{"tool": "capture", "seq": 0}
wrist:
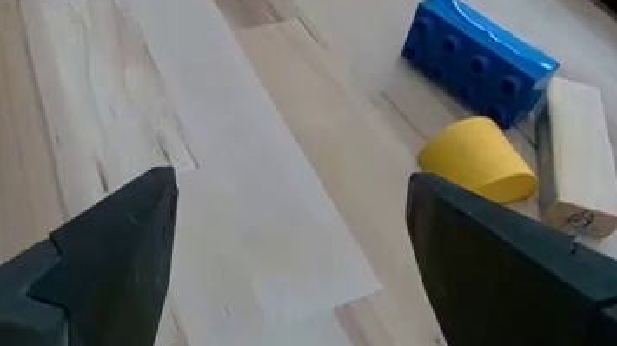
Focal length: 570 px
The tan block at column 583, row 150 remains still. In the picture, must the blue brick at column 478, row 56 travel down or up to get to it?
down
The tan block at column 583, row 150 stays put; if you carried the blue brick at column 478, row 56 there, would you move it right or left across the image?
right
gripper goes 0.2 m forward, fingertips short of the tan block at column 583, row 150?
no
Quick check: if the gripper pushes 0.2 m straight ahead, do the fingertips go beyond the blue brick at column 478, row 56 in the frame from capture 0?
yes
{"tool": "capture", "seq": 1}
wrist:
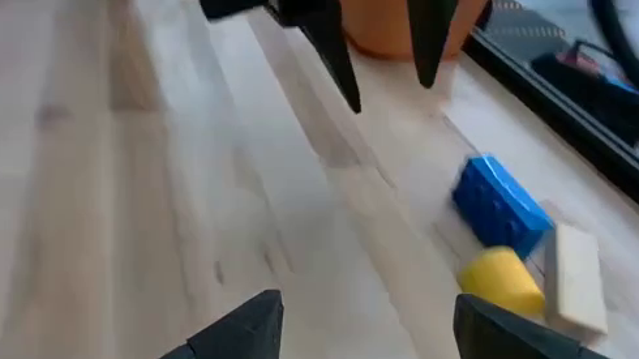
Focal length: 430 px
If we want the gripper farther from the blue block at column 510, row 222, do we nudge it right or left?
left
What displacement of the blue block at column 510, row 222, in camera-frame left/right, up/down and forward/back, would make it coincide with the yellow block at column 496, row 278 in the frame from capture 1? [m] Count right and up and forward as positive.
[-0.018, -0.030, -0.025]
